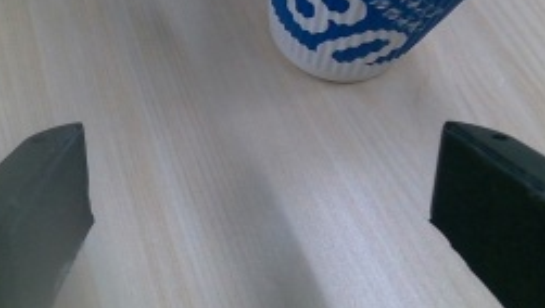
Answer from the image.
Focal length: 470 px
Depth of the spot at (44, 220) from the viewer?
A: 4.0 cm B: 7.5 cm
B: 7.5 cm

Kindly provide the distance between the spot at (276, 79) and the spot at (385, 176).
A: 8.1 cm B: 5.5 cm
B: 5.5 cm

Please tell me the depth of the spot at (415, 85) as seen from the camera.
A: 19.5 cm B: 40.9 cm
A: 19.5 cm

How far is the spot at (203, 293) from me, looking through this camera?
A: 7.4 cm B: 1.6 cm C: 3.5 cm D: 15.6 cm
D: 15.6 cm

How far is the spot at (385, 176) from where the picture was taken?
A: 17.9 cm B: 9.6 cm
A: 17.9 cm

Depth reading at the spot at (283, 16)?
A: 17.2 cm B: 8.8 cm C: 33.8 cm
A: 17.2 cm

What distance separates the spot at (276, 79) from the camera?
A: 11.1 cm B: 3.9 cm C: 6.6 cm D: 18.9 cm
D: 18.9 cm

